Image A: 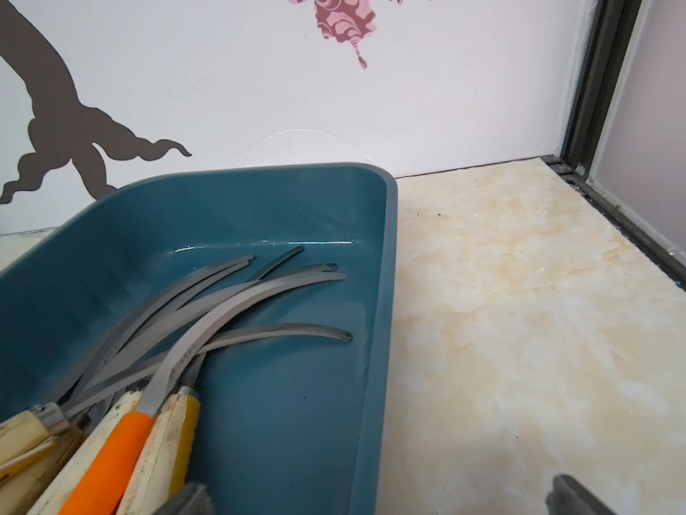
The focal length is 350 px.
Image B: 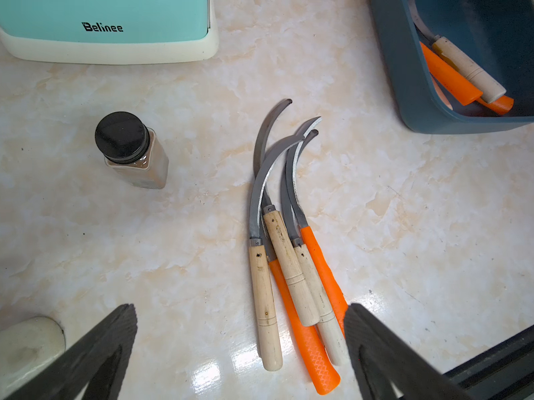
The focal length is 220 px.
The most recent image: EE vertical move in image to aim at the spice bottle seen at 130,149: Up.
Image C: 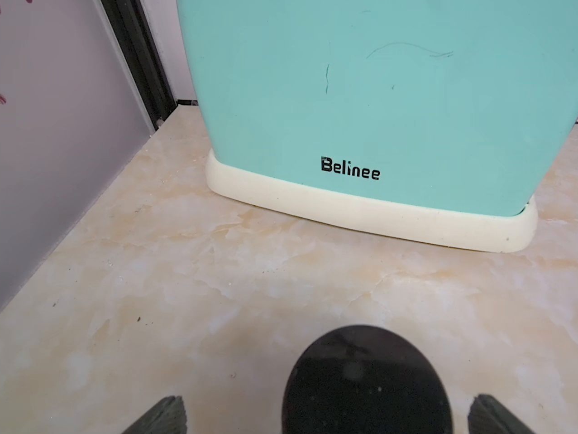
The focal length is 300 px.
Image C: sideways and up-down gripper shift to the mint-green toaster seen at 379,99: 3.2 cm to the right; 7.8 cm up.
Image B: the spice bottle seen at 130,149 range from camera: 19.3 cm.
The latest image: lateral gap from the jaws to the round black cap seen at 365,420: 1.0 cm to the right.
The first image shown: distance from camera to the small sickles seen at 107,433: 17.8 cm.
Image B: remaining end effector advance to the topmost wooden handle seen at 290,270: 13.1 cm.
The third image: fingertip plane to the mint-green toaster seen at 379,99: 12.7 cm.
